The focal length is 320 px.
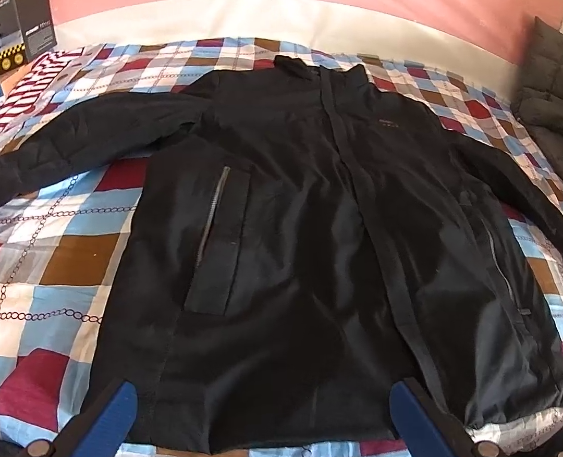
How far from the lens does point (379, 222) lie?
13.11 inches

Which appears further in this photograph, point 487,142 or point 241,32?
point 241,32

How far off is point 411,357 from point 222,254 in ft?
0.577

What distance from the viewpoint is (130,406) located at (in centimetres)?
9.0

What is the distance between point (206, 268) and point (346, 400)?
0.495 ft

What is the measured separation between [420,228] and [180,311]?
0.251 metres

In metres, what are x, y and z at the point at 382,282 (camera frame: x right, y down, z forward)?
(0.091, 0.046, 0.274)

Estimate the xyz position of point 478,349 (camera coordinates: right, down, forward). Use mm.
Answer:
(167, 92, 217)

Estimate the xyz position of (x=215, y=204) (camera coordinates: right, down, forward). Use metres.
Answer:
(-0.064, -0.025, 0.313)

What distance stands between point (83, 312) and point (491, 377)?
1.223 ft

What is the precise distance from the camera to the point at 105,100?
42.1 cm

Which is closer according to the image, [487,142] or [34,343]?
[34,343]

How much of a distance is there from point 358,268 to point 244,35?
0.823m

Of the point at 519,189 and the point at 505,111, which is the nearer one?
the point at 519,189

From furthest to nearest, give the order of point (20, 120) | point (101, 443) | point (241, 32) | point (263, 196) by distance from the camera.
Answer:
point (241, 32), point (20, 120), point (263, 196), point (101, 443)

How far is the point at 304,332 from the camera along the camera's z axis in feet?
0.752

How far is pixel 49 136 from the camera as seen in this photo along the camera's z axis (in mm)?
378

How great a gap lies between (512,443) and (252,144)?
0.455 meters

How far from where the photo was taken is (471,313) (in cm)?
24.8

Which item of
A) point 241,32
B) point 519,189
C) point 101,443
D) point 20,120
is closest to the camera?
point 101,443

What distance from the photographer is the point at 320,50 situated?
2.819ft

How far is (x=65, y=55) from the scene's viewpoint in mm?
687

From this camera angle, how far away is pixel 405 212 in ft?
1.112
